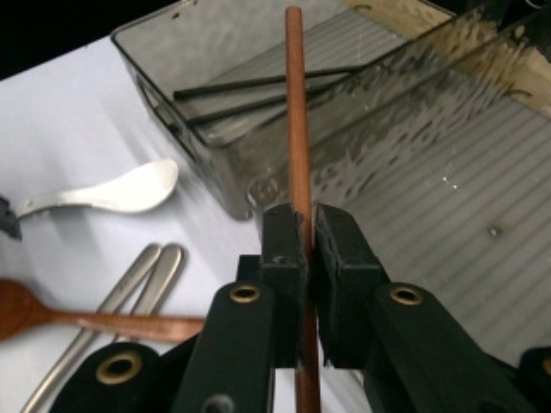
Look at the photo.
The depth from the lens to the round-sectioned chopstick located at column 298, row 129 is 11 cm.
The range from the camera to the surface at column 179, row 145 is 27 cm.
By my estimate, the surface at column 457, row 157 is 27 cm from the camera.
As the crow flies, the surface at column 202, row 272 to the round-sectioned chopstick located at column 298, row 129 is 15 cm.
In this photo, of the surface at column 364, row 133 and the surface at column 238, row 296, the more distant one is the surface at column 364, row 133.
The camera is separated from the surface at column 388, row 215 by 25 cm.
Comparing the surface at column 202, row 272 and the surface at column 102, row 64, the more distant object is the surface at column 102, row 64.
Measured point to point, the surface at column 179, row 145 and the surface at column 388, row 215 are 15 cm apart.
